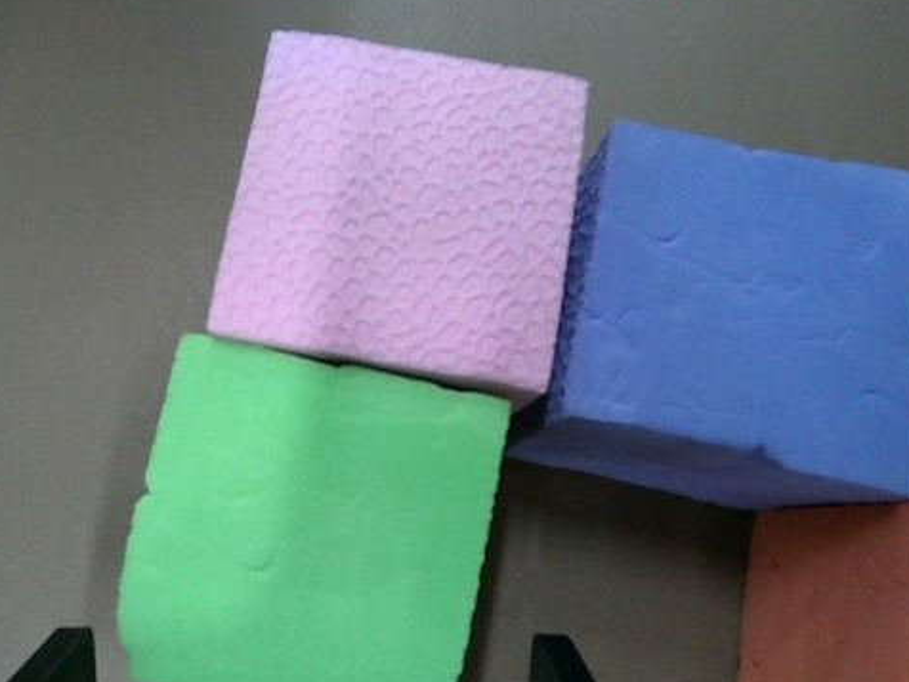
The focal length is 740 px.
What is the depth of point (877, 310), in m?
0.129
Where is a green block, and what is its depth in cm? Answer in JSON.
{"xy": [306, 547], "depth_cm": 12.3}
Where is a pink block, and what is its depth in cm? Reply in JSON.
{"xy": [400, 230], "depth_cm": 13.0}
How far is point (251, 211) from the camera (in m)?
0.131
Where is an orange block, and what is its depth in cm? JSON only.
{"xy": [854, 627], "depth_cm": 13.5}
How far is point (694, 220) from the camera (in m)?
0.132
